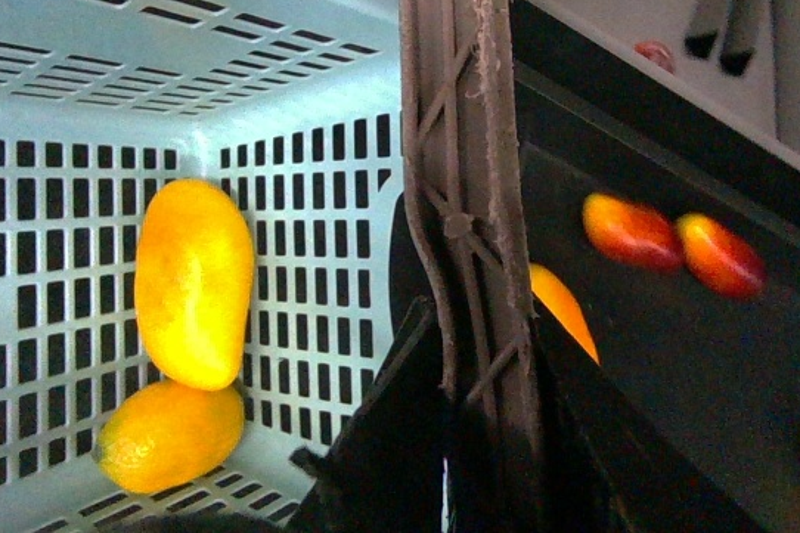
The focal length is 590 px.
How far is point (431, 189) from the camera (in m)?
0.080
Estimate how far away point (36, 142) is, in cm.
30.4
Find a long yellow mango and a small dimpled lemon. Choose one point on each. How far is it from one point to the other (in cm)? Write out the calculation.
Long yellow mango: at (194, 284), depth ≈ 30.1 cm
Small dimpled lemon: at (170, 433), depth ≈ 30.2 cm
Difference across the image ≈ 7.9 cm
Depth difference = 30.2 − 30.1 = 0.1 cm
Total distance = √(difference across the image² + depth difference²) = √(7.9² + 0.1²) = 7.9 cm
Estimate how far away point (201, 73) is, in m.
0.268
